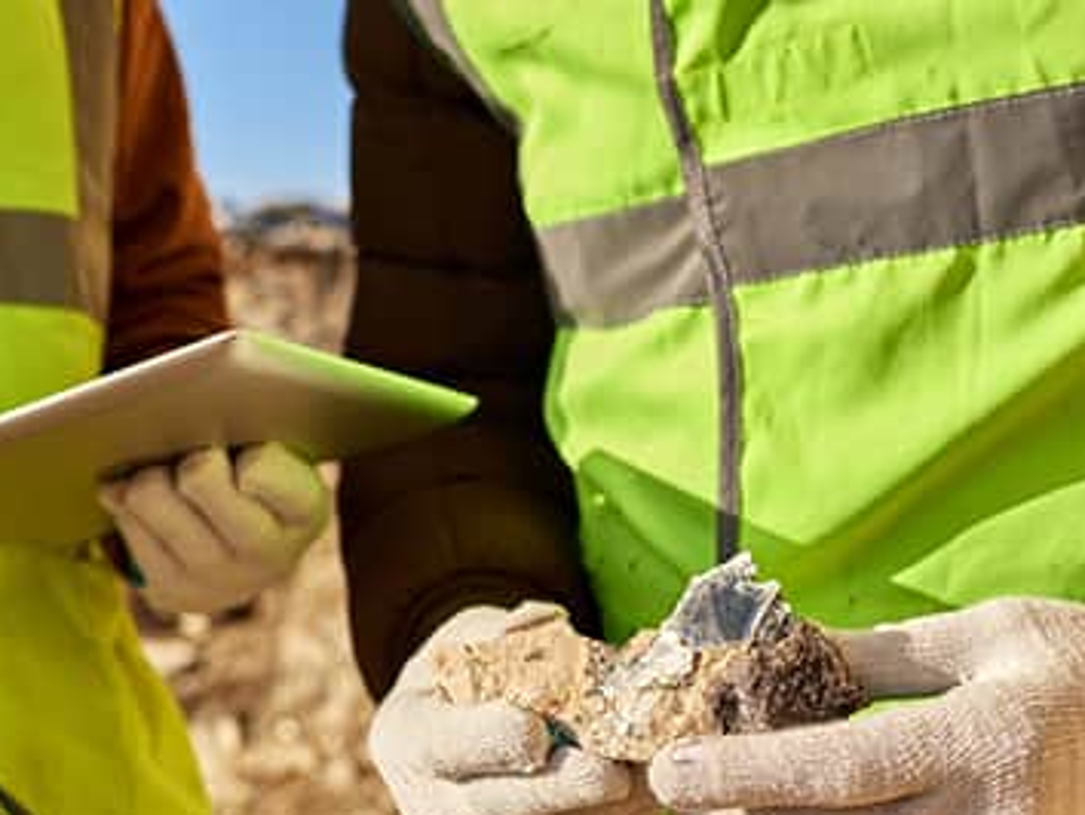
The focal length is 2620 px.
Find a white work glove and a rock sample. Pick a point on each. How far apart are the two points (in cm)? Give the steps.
White work glove: pixel (982, 764), depth ≈ 85.2 cm
Rock sample: pixel (663, 669), depth ≈ 92.7 cm
Gap in the image plane ≈ 10.1 cm
Depth gap = 92.7 - 85.2 = 7.5 cm
Straight-line distance = √(gap in the image plane² + depth gap²) = √(10.1² + 7.5²) = 12.6 cm
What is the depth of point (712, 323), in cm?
105.5
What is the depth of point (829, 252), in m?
1.021
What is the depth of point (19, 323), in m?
1.154
